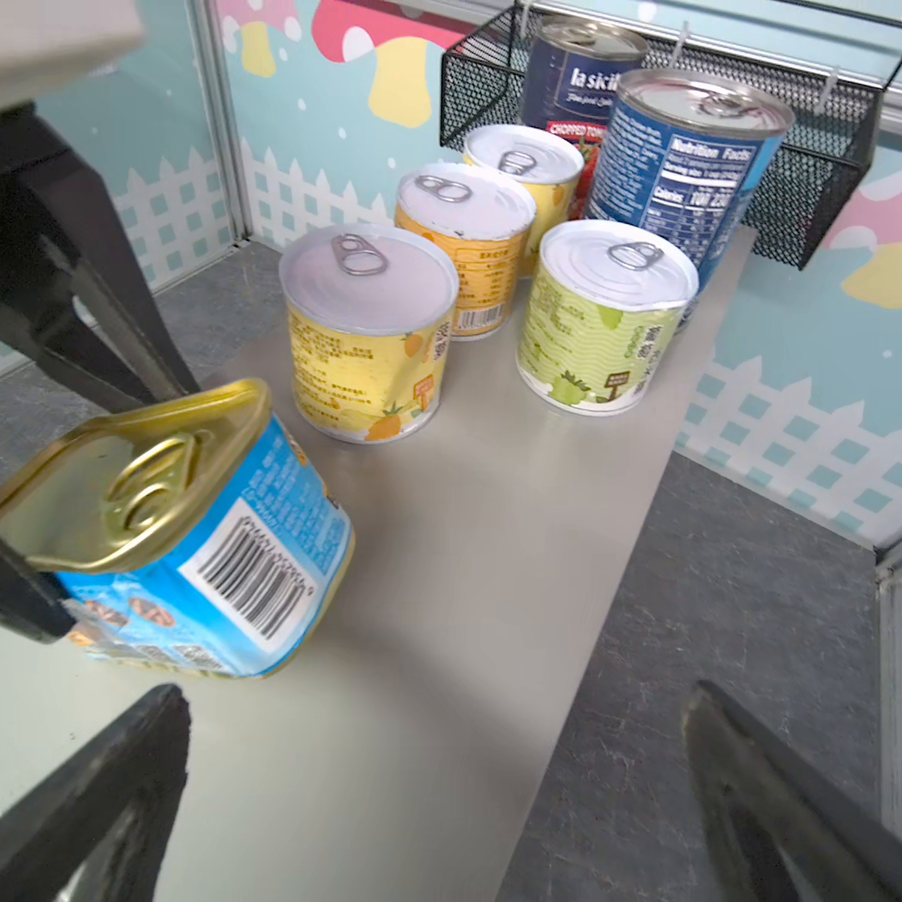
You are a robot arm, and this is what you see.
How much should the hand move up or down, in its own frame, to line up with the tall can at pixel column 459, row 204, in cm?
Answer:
6.8 cm up
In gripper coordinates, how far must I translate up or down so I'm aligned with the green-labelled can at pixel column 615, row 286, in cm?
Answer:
3.9 cm up
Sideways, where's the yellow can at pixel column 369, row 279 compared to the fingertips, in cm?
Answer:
2.5 cm left
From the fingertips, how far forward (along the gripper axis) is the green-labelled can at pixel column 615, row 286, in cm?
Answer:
about 17.1 cm
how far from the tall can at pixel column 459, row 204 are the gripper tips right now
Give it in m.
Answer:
about 0.234 m
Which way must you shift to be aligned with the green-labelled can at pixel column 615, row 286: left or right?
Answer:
right
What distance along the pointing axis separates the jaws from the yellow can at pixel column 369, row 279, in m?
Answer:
about 0.155 m
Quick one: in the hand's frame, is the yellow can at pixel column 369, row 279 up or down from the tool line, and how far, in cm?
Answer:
4.5 cm up
